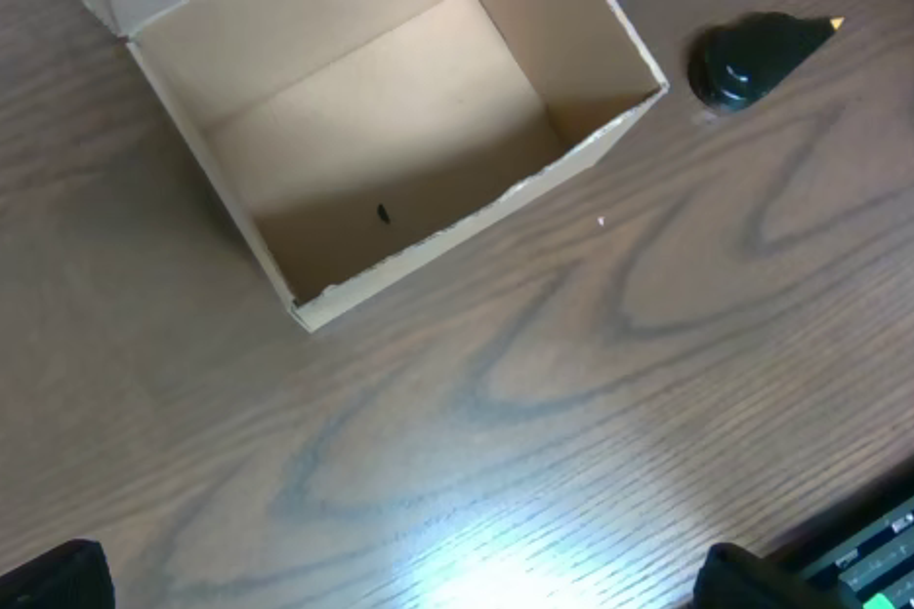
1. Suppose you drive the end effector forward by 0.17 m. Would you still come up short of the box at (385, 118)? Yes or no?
yes
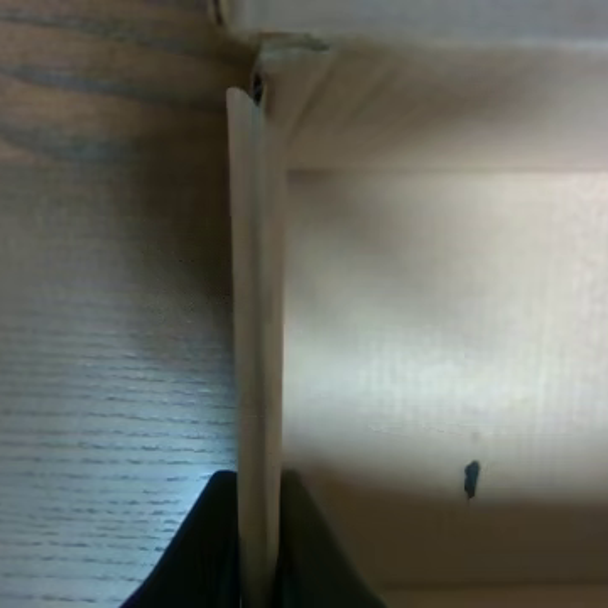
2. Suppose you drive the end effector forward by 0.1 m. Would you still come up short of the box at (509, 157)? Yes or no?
no
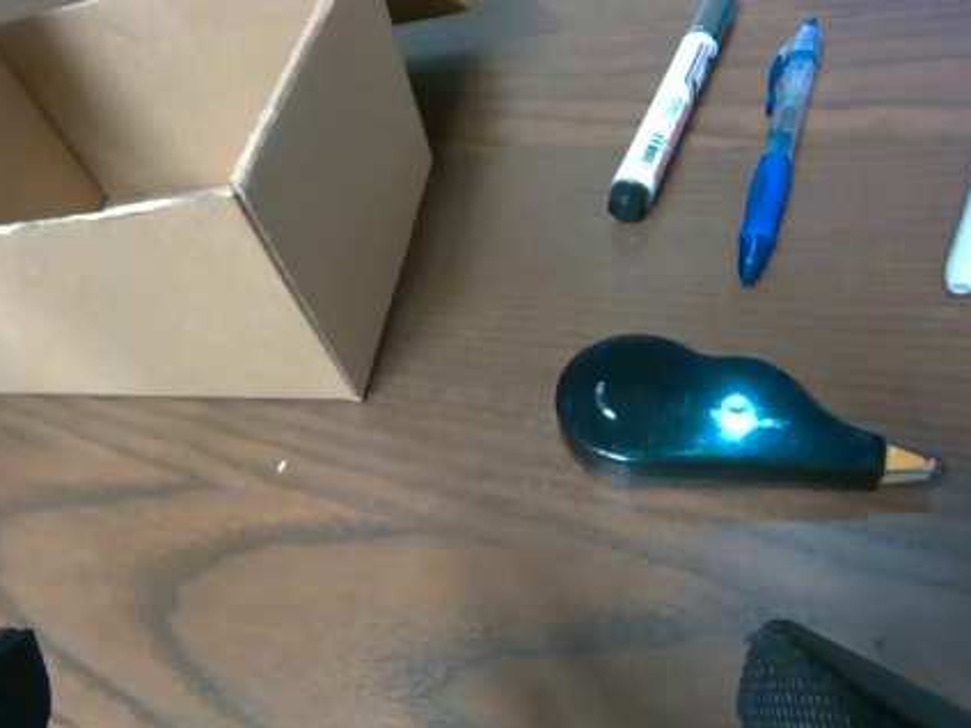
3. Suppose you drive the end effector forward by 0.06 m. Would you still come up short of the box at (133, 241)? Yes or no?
yes
